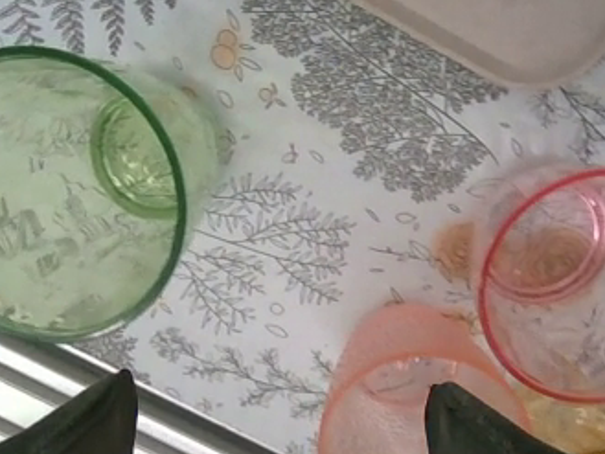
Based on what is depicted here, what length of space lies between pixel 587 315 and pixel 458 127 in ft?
0.352

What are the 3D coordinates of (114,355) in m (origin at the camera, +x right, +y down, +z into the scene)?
(-0.094, 0.065, 0.358)

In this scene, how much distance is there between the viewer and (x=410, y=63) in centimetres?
32.2

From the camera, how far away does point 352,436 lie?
0.834ft

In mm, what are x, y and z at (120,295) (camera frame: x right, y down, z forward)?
(-53, 20, 211)

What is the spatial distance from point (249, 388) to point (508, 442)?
0.264 m

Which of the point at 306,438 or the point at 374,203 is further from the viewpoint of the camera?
the point at 306,438

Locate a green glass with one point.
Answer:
[46,195]

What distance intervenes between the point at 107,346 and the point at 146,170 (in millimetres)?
92

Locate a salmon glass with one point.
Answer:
(405, 436)

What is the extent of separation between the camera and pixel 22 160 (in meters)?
0.239

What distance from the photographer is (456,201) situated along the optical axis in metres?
0.333

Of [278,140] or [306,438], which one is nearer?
[278,140]

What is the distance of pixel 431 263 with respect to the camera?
1.114 ft

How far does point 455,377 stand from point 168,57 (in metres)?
0.187

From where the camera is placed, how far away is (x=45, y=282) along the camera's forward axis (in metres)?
0.221

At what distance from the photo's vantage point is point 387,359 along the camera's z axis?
24.9cm

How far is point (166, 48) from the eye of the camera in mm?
326

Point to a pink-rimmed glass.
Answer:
(602, 283)

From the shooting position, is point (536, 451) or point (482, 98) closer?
point (536, 451)
